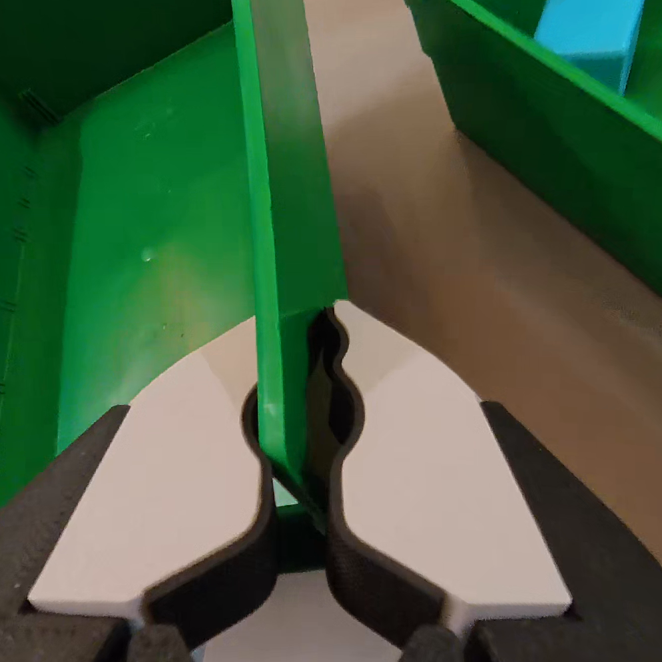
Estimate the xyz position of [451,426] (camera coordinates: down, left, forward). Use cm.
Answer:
(1.6, -2.0, 9.1)

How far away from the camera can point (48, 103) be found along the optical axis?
0.31 metres

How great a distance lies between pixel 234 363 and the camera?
10.5 cm

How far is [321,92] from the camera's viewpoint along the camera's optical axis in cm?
36.6

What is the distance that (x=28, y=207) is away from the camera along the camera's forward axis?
29.6 cm

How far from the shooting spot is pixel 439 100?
1.078 ft

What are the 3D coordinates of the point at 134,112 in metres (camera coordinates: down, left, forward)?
(-0.120, 0.110, 0.298)

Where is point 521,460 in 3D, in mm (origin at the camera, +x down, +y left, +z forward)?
(20, -29, 85)

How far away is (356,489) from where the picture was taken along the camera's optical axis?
0.255 feet

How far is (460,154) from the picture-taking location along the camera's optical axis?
1.010 ft

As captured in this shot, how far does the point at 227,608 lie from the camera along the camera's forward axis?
0.230 feet

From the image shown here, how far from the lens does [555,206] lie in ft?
0.89
